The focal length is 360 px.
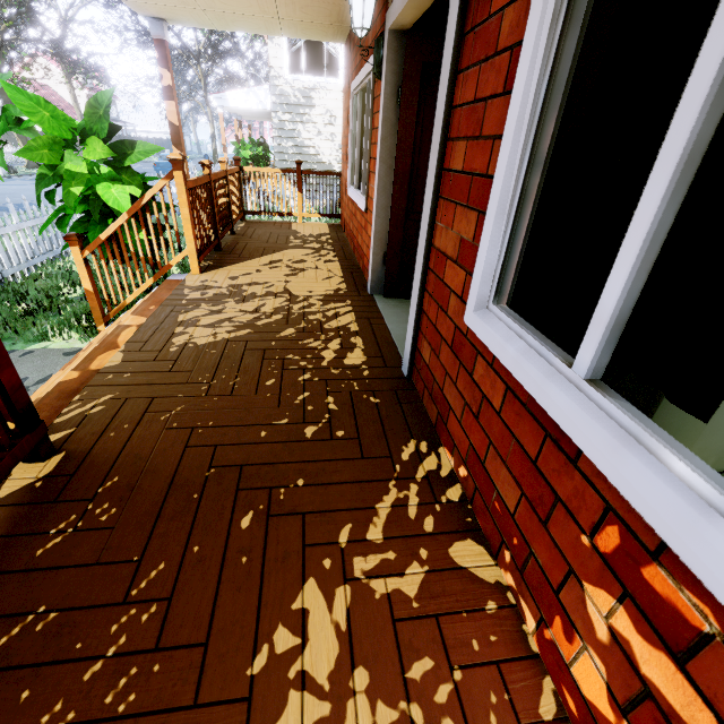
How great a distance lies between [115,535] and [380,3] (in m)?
4.35

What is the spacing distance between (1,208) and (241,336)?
15.0 meters

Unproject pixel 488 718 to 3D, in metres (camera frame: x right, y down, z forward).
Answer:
(0.34, 0.96, 0.98)

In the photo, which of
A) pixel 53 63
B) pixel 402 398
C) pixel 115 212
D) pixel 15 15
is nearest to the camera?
pixel 402 398

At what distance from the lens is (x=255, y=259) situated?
15.5 ft

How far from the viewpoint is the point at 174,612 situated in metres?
1.15

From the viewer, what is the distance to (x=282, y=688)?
1.01m

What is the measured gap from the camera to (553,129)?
1120mm

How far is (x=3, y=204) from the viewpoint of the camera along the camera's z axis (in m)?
12.6

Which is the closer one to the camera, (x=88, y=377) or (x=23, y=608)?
(x=23, y=608)

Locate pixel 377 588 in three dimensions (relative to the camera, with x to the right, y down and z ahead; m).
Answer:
(0.05, 0.78, 1.25)

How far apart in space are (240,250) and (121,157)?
5.44 feet

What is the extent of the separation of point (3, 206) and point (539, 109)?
17.5 m

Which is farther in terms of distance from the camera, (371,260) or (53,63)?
(53,63)

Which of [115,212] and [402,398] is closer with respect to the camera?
[402,398]

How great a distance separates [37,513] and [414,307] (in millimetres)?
2007

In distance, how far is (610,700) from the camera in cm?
85

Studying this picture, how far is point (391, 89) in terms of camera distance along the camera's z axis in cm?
295

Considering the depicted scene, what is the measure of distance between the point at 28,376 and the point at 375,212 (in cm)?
372

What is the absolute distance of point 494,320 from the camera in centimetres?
133

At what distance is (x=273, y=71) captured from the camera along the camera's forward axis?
1232cm

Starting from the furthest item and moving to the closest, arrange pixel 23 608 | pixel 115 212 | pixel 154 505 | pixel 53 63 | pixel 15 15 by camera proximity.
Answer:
pixel 53 63
pixel 15 15
pixel 115 212
pixel 154 505
pixel 23 608

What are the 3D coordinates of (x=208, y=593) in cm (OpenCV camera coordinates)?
(-51, 77, 121)
